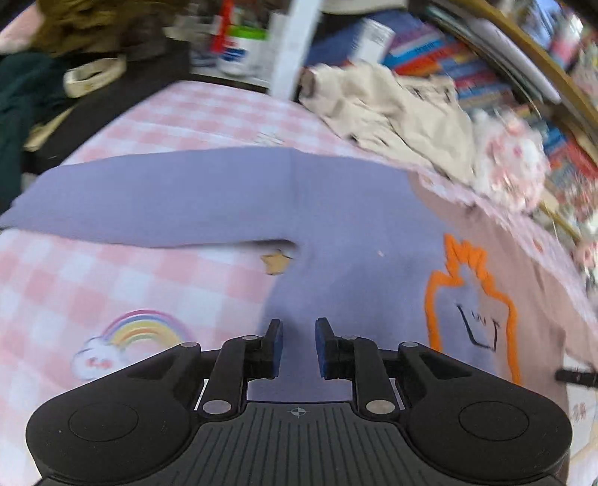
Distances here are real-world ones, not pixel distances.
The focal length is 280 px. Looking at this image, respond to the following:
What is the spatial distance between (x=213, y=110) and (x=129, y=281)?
0.907 feet

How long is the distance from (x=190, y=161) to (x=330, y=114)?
24.1 centimetres

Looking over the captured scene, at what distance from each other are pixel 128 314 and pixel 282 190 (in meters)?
0.161

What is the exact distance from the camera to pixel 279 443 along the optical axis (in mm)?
48

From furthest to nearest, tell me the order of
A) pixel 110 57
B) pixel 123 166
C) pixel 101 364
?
pixel 110 57 → pixel 123 166 → pixel 101 364

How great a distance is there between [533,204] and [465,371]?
574 millimetres

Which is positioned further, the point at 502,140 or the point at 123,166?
the point at 502,140

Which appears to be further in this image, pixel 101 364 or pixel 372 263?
pixel 372 263

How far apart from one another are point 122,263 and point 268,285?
0.109m

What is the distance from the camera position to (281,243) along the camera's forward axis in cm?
22.2

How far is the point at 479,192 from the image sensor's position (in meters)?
0.415

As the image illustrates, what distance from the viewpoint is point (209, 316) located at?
16.9 cm

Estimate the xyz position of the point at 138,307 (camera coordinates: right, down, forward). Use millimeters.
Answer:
(-104, 32, 157)

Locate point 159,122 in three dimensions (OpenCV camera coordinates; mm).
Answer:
(-177, -170, 287)

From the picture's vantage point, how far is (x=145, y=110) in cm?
29.9

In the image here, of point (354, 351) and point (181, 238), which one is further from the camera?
point (181, 238)

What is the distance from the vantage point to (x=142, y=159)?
0.762ft

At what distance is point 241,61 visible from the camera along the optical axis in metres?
0.412

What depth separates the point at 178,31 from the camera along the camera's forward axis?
14.86 inches

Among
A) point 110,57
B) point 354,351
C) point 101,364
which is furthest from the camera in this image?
point 110,57

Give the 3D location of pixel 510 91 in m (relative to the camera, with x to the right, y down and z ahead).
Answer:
(0.444, -0.351, 0.381)

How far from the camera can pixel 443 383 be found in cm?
6.4

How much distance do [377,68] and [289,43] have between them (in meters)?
0.141
